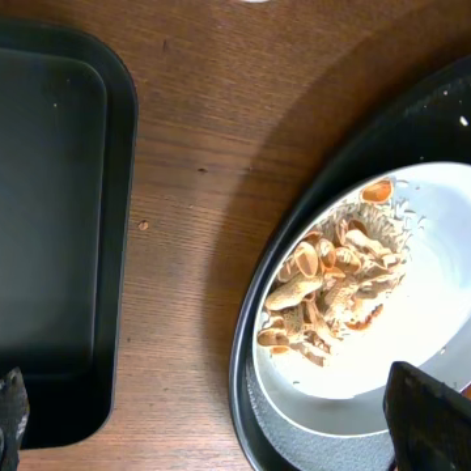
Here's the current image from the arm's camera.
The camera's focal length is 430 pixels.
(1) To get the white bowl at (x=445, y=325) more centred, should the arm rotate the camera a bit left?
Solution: no
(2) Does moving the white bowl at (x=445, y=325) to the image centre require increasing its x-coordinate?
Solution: no
